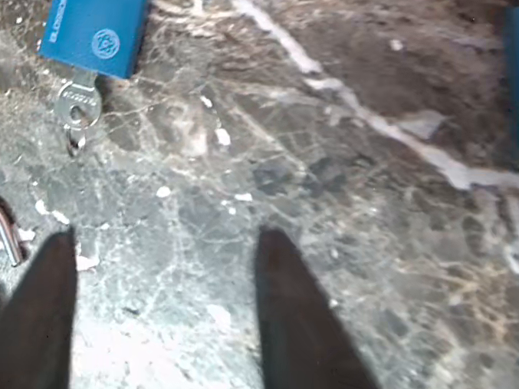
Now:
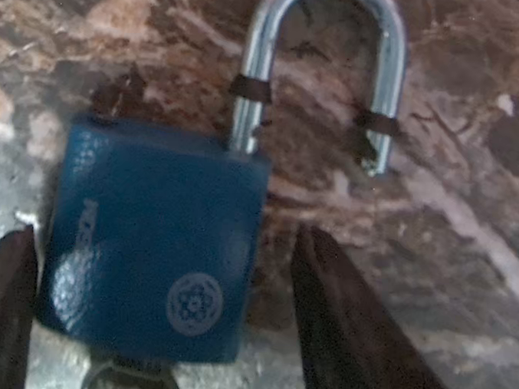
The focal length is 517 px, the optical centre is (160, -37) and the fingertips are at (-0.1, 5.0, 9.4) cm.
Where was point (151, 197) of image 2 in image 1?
out of view
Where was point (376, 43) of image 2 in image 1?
out of view
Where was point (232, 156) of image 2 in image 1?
out of view
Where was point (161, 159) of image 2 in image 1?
out of view
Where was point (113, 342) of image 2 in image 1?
[66, 60]
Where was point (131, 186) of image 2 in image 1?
out of view
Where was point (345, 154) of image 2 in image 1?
out of view
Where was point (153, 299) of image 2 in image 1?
[86, 40]
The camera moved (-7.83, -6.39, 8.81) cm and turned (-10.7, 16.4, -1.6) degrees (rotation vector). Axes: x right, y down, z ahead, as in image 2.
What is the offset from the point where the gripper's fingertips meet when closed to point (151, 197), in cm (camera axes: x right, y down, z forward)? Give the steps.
Same point in image 1: out of view, so can't triangulate
Depth ≈ 9.0 cm
Right of the camera ≈ -0.2 cm
Down from the camera ≈ 3.8 cm
Offset = (right, down, depth) − fingertips = (-0.2, 3.8, 9.0) − (-0.1, 5.0, 9.4) = (-0.1, -1.2, -0.4) cm
Would the fingertips close on that exact spot? maybe
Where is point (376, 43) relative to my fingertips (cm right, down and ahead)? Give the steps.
Same point in image 1: out of view, so can't triangulate
Depth ≈ 10.5 cm
Right of the camera = (x − centre x) × depth ÷ focal length = (376 − 160) × 10.5 ÷ 517 = 4.4 cm
Down from the camera = (y − centre y) × depth ÷ focal length = (43 − (-37)) × 10.5 ÷ 517 = 1.6 cm
Offset = (right, down, depth) − fingertips = (4.4, 1.6, 10.5) − (-0.1, 5.0, 9.4) = (4.5, -3.4, 1.1) cm
Would the fingertips close on that exact spot? no
